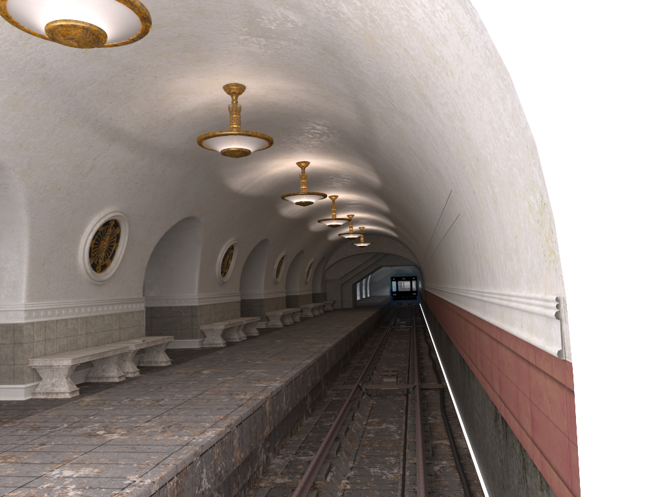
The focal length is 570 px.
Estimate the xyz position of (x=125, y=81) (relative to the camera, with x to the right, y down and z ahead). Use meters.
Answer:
(-2.42, -1.97, 6.76)

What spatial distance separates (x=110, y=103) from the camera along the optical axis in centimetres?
705

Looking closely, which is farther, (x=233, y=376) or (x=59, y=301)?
(x=233, y=376)

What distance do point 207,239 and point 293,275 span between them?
12.1m

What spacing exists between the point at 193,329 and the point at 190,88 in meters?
7.12

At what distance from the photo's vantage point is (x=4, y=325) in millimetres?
7406

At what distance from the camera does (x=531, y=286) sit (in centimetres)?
298

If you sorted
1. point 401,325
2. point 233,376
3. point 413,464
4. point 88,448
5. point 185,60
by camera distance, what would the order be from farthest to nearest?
point 401,325, point 233,376, point 413,464, point 185,60, point 88,448

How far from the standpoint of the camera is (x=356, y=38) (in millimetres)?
4747

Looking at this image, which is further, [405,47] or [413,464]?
[413,464]

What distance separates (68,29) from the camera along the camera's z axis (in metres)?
3.87

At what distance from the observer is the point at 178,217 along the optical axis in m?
11.2

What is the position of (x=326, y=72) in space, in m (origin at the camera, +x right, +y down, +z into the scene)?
(-0.05, -1.95, 6.36)

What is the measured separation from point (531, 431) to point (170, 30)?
16.7 ft

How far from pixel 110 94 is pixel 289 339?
8.87 meters

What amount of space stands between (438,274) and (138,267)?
6.49 m

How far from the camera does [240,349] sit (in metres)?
12.5

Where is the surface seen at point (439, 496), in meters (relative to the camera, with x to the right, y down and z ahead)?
(1.19, 2.71, 6.28)

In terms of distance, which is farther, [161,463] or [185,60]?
[185,60]

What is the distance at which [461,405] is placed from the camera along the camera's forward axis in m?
9.55

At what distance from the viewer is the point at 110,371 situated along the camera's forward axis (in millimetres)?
8585

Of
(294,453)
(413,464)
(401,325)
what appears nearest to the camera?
(413,464)

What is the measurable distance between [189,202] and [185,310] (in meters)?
3.15
